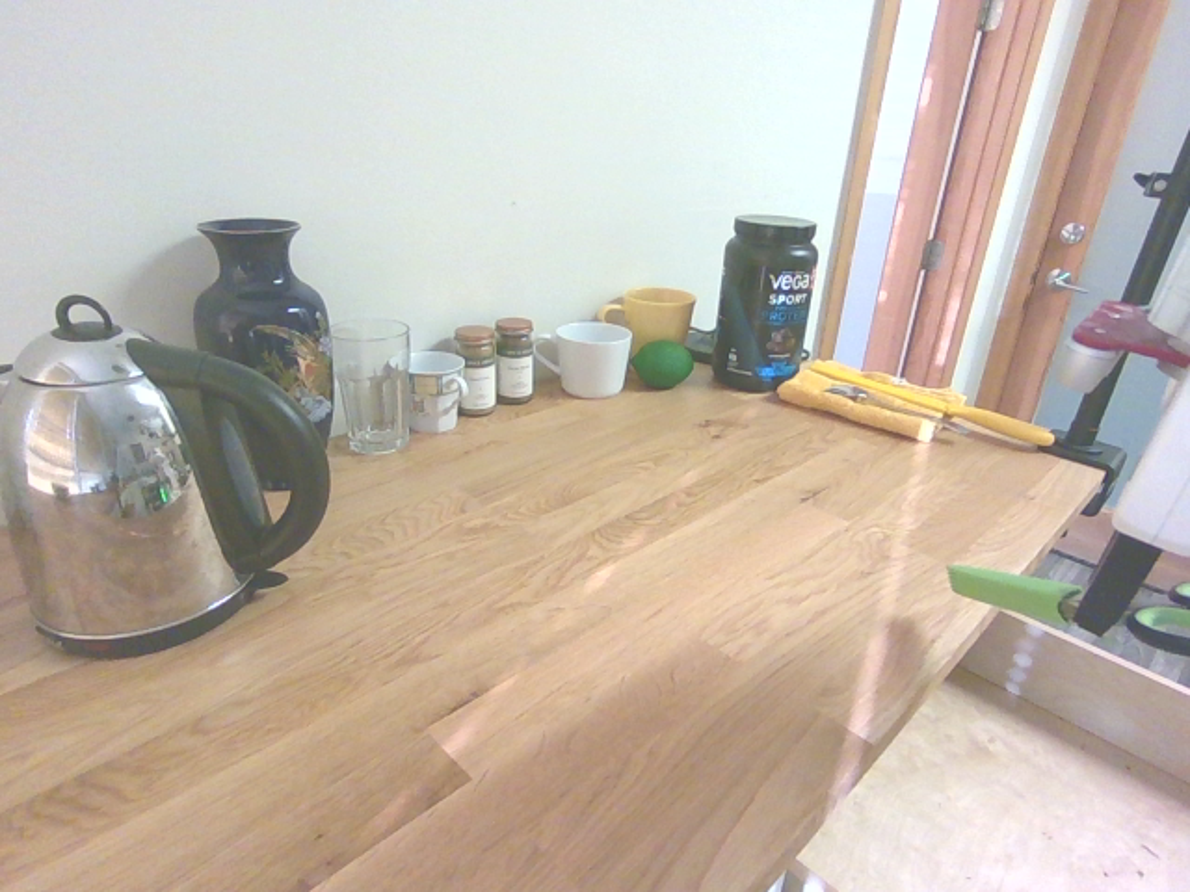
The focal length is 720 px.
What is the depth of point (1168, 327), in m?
0.35
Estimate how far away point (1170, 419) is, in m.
0.31
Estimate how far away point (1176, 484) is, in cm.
31.1
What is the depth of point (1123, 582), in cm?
40.5
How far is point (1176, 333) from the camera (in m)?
0.35
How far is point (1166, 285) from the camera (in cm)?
35.7
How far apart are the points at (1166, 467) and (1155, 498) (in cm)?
1.5
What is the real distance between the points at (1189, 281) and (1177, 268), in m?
0.01
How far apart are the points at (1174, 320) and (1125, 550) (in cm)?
12.9
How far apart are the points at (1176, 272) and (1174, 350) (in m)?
0.04
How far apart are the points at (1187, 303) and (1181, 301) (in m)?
0.003
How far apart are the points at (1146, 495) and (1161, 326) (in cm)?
9.7
